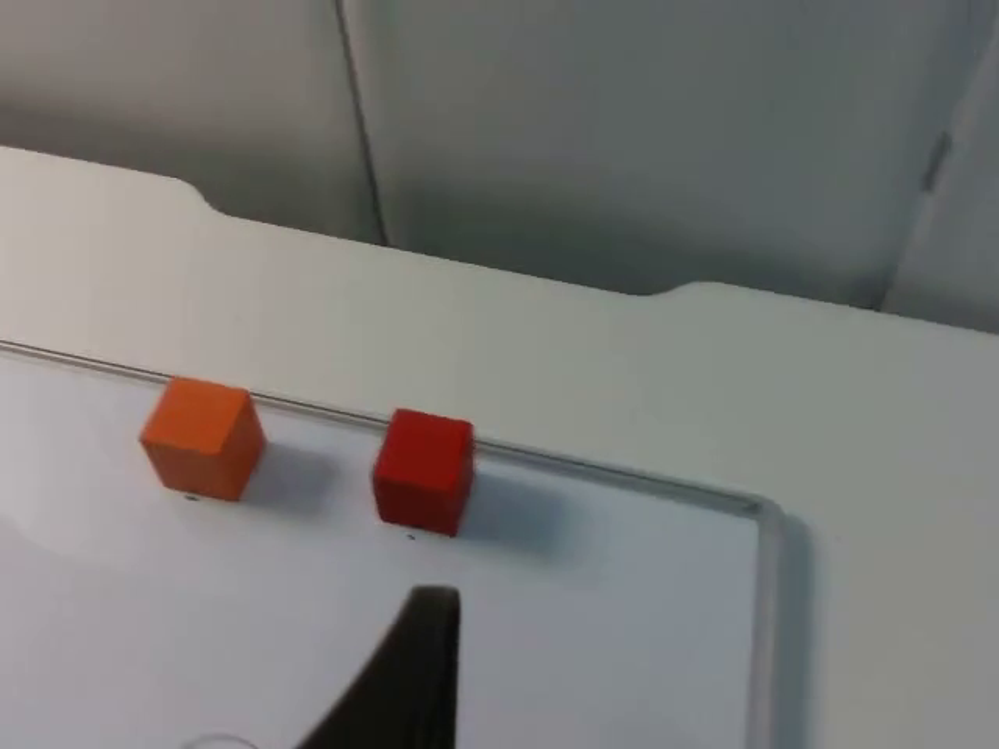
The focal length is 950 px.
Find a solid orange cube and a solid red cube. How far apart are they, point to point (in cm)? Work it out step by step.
Solid orange cube: pixel (203, 440), depth ~ 55.4 cm
Solid red cube: pixel (422, 476), depth ~ 53.4 cm
Difference in the image plane ~ 12.9 cm
Depth difference = 55.4 - 53.4 = 2.0 cm
Total distance = sqrt(difference in the image plane**2 + depth difference**2) = sqrt(12.9**2 + 2.0**2) = 13.1 cm
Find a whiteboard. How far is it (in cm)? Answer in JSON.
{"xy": [167, 620], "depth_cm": 54.2}
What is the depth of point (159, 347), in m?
0.67
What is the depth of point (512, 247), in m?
0.78
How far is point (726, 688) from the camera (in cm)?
51.6
